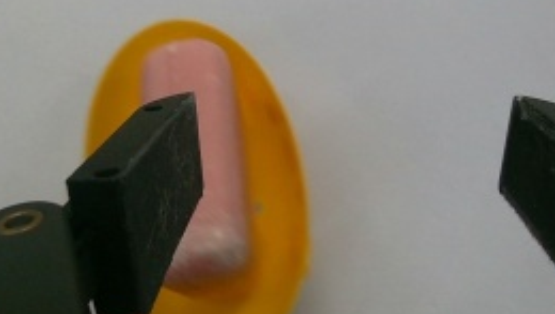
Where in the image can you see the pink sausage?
(220, 180)

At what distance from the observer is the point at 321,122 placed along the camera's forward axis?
229mm

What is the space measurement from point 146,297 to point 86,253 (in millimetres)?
13

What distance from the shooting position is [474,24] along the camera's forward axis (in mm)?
253

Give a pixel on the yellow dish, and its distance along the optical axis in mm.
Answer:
(282,201), 174 mm

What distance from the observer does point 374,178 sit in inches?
8.49

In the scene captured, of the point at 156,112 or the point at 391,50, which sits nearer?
the point at 156,112

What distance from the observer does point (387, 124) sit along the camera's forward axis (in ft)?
0.75

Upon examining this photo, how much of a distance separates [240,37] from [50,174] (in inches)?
4.51

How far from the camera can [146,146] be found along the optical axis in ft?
0.27

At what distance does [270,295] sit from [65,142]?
133mm

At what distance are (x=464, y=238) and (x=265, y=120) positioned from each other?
0.339 ft

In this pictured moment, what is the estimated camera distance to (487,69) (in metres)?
0.24

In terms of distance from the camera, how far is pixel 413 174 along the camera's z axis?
0.708 feet

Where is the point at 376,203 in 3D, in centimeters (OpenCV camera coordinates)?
(4.6, 2.1, 21.0)

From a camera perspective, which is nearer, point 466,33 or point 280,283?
point 280,283

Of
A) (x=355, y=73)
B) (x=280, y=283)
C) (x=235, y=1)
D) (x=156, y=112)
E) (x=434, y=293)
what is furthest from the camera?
(x=235, y=1)

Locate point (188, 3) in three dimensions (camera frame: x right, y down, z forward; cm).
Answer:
(-4.9, -8.7, 26.4)

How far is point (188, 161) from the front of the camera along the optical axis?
10.1cm
